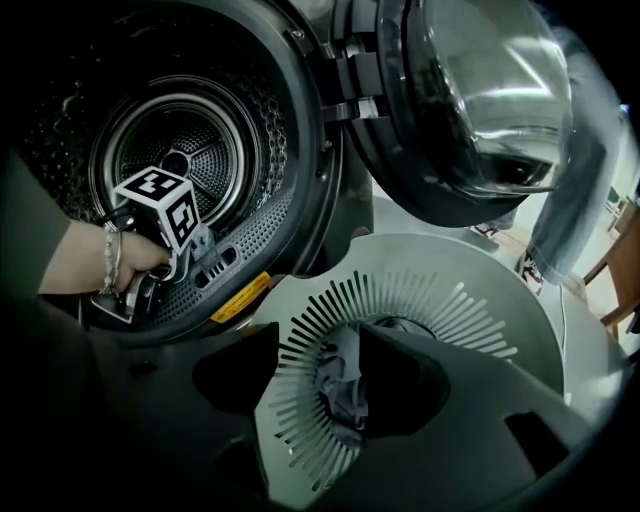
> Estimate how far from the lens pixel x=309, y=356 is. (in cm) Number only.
24.2
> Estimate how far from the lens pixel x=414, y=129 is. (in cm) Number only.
10.9
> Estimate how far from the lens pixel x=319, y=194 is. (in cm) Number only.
20.1
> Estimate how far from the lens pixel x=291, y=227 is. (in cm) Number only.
20.0
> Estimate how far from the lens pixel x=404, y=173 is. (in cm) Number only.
16.0
